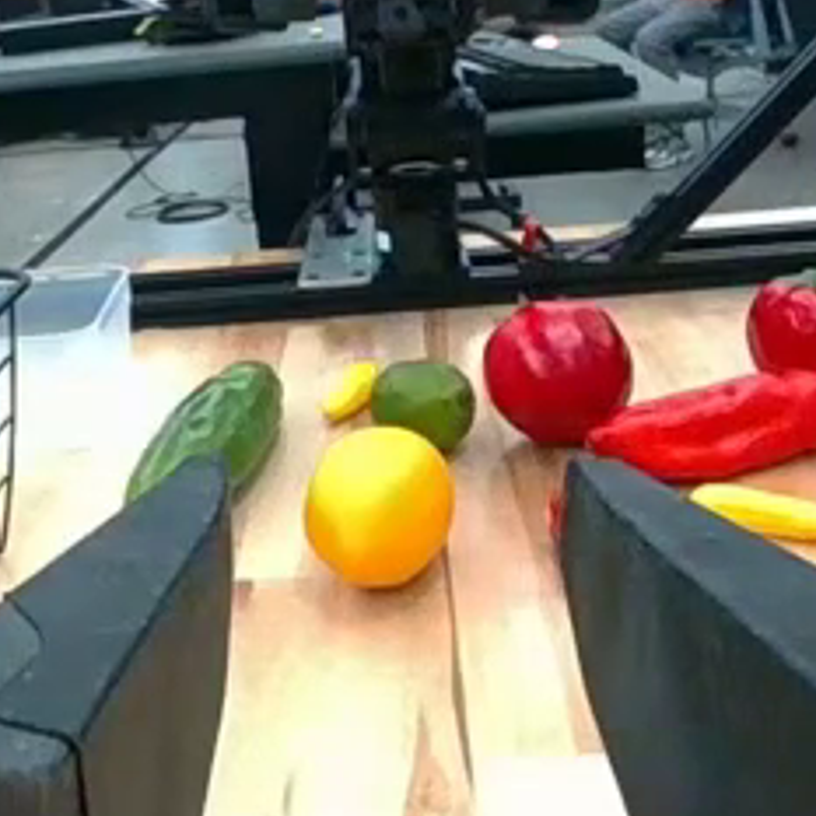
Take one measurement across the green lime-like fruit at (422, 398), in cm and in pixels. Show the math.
True size ~ 4.7 cm
Edge pixels: (381, 381), (471, 419)
Size in the image = sqrt((471 - 381)**2 + (419 - 381)**2) = 98 px
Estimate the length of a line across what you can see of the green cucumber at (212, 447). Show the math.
True size ~ 4.9 cm
Edge pixels: (175, 409), (246, 481)
Size in the image = sqrt((246 - 175)**2 + (481 - 409)**2) = 101 px
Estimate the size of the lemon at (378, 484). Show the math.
True size ~ 6.1 cm
Edge pixels: (378, 429), (378, 586)
Size in the image = 586 - 429 = 157 px
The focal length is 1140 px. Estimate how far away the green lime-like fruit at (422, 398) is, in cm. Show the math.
Depth = focal length * true size / size in the image = 1140 * 4.7 / 98 = 54.7 cm
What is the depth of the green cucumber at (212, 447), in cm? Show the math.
Depth = focal length * true size / size in the image = 1140 * 4.9 / 101 = 55.3 cm
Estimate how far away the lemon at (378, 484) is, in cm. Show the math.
Depth = focal length * true size / size in the image = 1140 * 6.1 / 157 = 44.3 cm
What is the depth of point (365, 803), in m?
0.34
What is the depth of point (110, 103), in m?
1.12
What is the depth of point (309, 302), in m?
0.77
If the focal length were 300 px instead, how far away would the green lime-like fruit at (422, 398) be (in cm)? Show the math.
Depth = focal length * true size / size in the image = 300 * 4.7 / 98 = 14.4 cm
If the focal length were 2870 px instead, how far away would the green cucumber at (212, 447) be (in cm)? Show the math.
Depth = focal length * true size / size in the image = 2870 * 4.9 / 101 = 139.2 cm
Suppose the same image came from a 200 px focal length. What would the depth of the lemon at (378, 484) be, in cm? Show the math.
Depth = focal length * true size / size in the image = 200 * 6.1 / 157 = 7.8 cm
